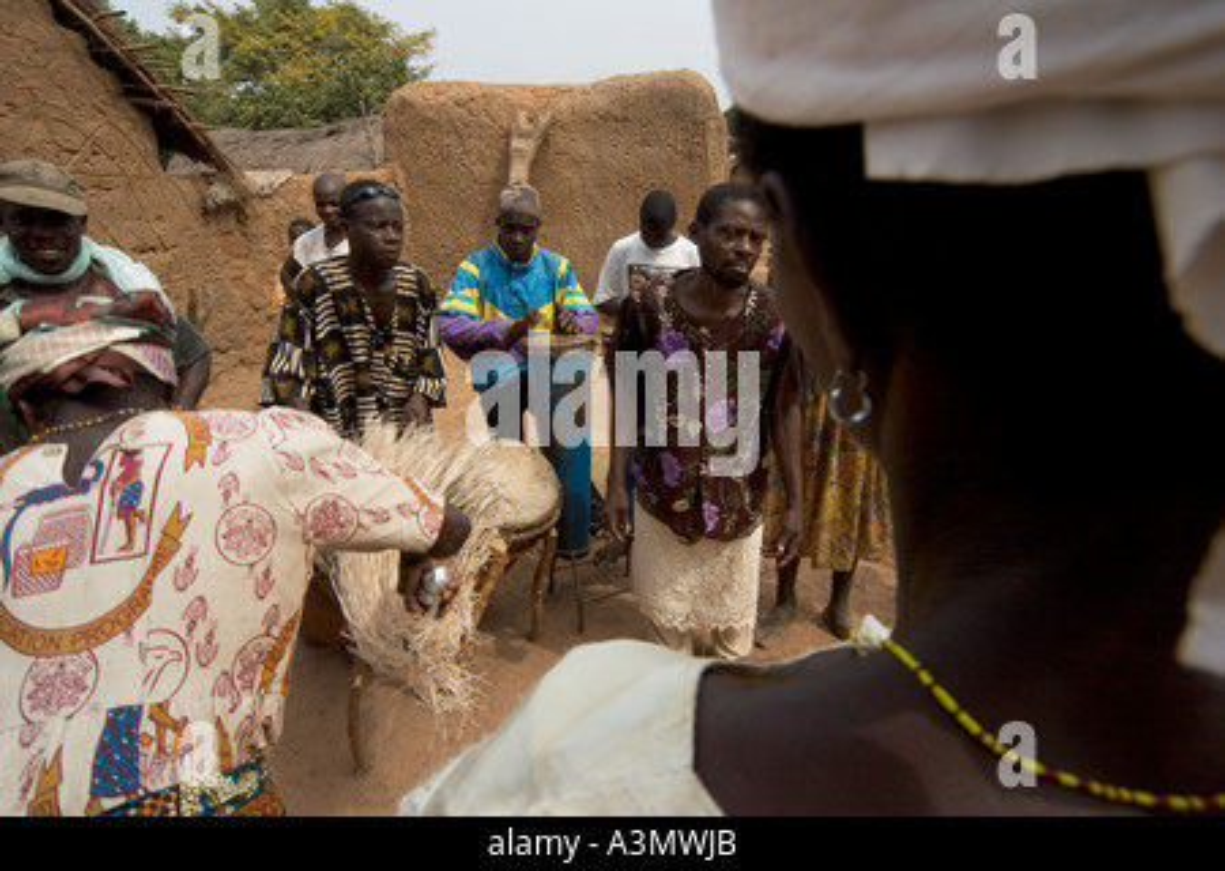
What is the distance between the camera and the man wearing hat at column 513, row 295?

That's 276.1 centimetres.

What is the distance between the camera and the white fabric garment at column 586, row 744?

That's 78.3 centimetres.

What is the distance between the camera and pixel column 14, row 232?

That's 210.8 centimetres.

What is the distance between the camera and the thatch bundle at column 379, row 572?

That's 218.4 centimetres.

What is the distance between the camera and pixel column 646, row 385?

That's 191.6 centimetres.

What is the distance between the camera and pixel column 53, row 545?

That's 120.6 centimetres.

